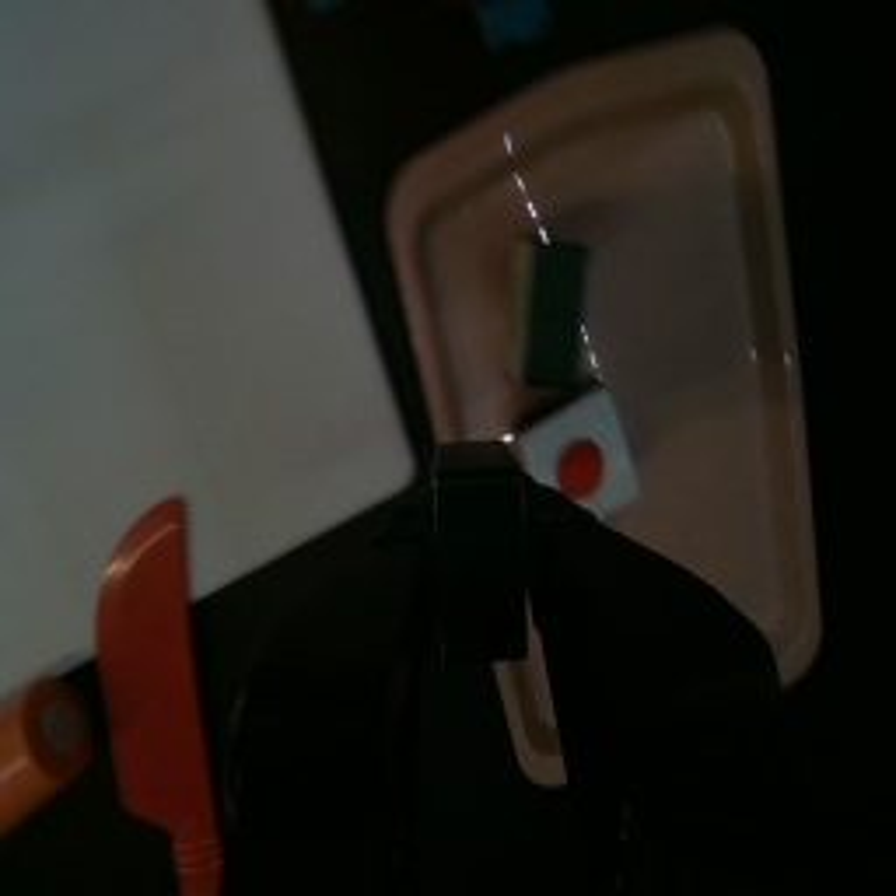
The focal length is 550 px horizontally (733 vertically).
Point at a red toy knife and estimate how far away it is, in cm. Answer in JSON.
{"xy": [145, 638], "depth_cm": 22.8}
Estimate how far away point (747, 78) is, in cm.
19.8
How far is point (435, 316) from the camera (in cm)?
21.2
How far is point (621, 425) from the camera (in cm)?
22.8
